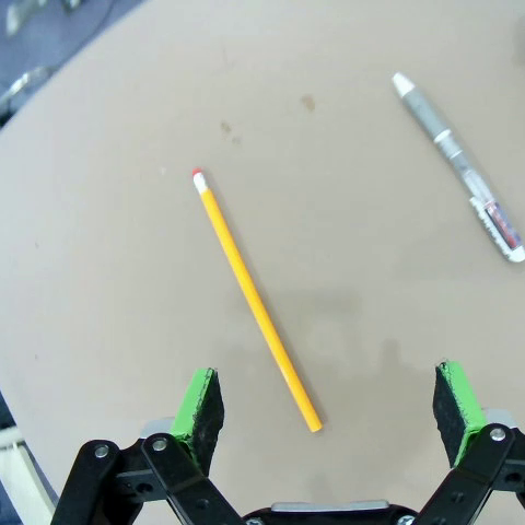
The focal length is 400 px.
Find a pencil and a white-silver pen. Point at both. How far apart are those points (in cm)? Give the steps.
Pencil: pixel (254, 294), depth ~ 24.3 cm
White-silver pen: pixel (461, 166), depth ~ 22.8 cm
Difference in the image plane ~ 15.0 cm
Depth difference = 24.3 - 22.8 = 1.5 cm
Straight-line distance = sqrt(difference in the image plane**2 + depth difference**2) = sqrt(15.0**2 + 1.5**2) = 15.1 cm
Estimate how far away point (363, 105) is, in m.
0.243
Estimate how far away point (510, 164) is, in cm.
22.8
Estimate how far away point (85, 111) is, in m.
0.273
